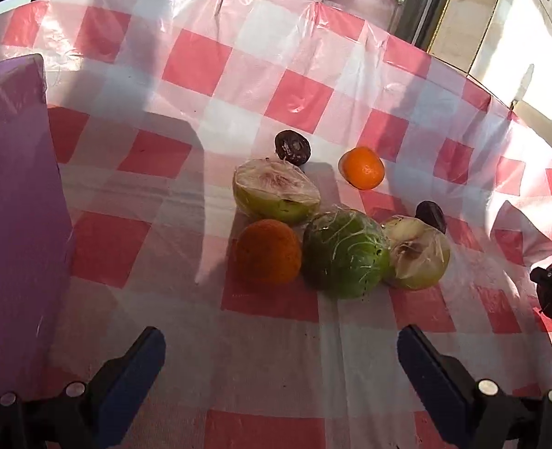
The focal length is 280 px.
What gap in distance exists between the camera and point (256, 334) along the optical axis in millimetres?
140

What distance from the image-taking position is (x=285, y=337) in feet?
0.470

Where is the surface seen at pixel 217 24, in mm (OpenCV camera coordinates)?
(-54, -186, 212)

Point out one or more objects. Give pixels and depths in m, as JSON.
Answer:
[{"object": "wrapped half fruit", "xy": [418, 253], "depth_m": 0.175}, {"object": "green fruit", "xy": [346, 254], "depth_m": 0.156}]

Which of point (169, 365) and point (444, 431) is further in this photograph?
point (169, 365)

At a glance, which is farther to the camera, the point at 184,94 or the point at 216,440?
the point at 184,94

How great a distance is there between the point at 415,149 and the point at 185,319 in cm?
31.0

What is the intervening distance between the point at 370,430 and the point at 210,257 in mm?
136

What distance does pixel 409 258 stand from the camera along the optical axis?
0.175m

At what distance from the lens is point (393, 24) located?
17.33 inches

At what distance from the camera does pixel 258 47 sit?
0.231m

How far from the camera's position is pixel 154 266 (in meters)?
0.156

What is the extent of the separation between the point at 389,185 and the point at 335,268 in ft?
0.620

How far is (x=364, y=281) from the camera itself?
157 mm

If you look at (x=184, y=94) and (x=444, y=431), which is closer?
(x=444, y=431)

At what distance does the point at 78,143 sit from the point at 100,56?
0.298 feet

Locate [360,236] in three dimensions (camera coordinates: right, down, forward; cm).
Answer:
(4.8, 0.6, 15.9)

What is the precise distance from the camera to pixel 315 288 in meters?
0.173
